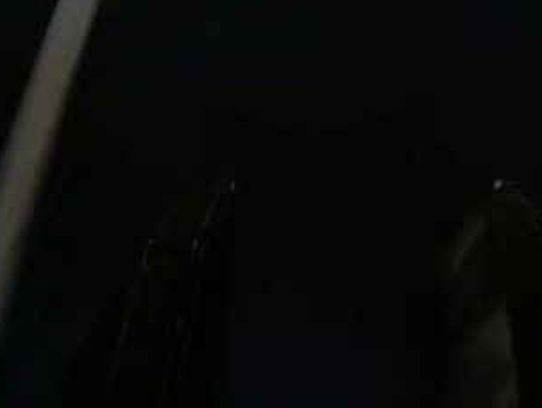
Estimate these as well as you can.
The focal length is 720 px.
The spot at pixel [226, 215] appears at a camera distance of 9.9 cm.
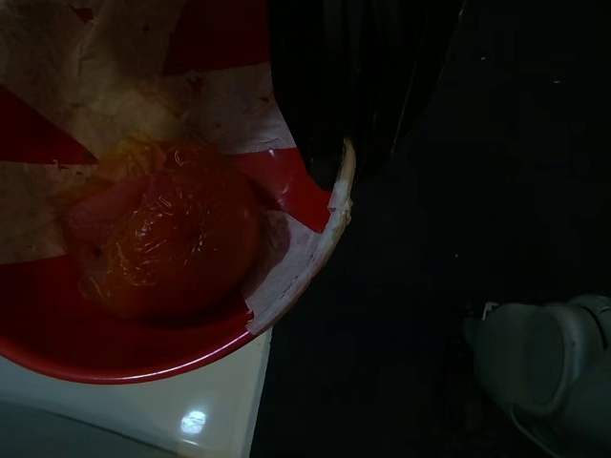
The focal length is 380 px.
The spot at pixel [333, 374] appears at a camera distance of 61.1 cm.
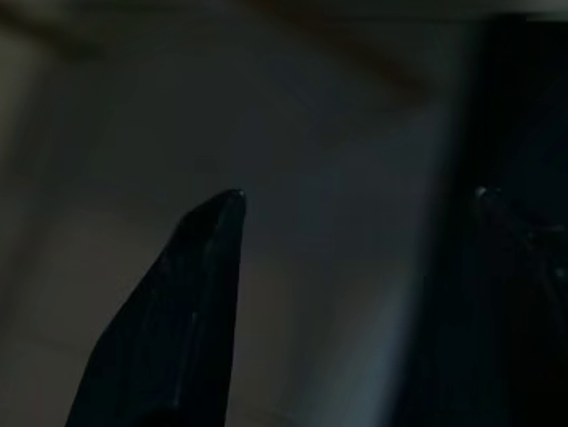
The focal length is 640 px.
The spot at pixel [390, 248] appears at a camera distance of 84.7 cm.
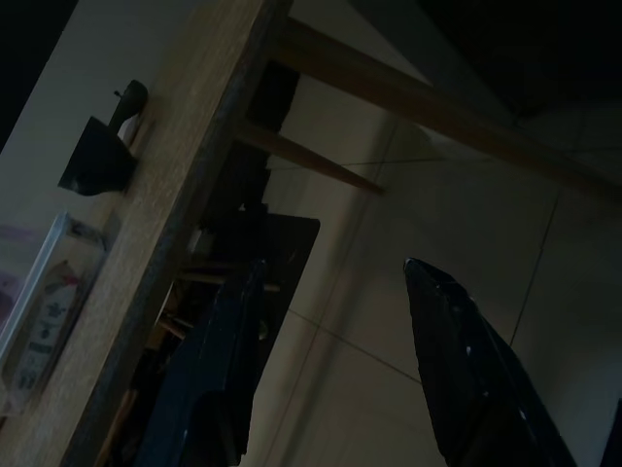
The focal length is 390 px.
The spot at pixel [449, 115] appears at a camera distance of 49.1 cm.
